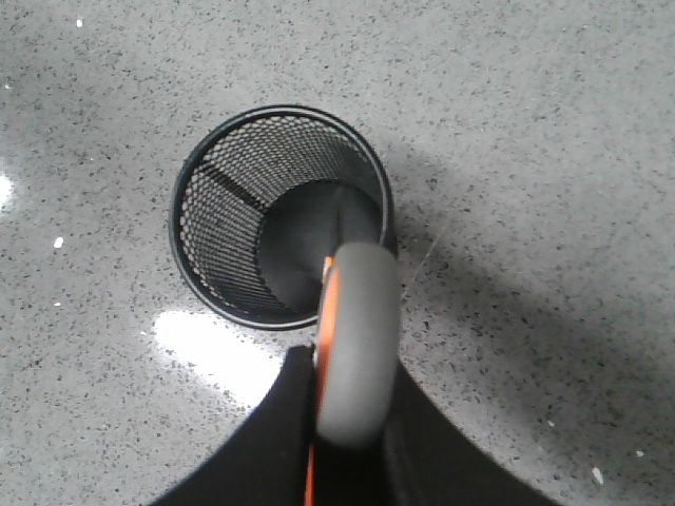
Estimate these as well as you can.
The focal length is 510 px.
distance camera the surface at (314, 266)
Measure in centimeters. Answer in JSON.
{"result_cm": 28.4}
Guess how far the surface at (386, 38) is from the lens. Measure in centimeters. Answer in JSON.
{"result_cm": 31.0}
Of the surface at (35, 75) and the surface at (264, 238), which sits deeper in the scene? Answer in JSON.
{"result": "surface at (35, 75)"}
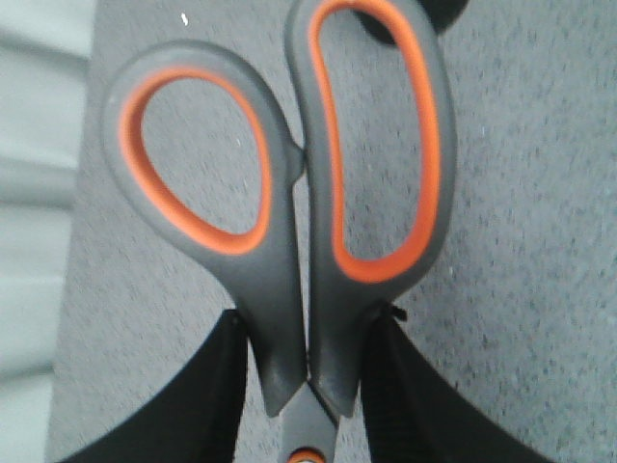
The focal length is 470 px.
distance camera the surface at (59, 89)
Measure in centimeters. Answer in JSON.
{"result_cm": 47.3}
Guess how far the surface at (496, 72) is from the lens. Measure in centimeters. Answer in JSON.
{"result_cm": 30.6}
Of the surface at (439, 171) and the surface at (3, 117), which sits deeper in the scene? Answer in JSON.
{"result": "surface at (3, 117)"}
